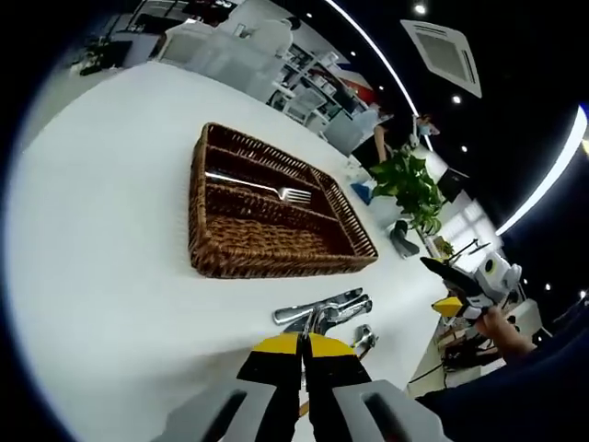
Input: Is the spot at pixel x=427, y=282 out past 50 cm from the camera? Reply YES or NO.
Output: YES
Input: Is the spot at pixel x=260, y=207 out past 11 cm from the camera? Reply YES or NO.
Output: YES
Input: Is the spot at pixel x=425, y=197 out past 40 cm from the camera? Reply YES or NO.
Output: YES
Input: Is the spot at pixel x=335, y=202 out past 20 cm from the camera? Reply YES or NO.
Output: YES
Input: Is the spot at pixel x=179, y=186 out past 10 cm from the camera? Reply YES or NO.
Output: YES
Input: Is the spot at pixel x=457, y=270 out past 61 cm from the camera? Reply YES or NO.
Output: NO
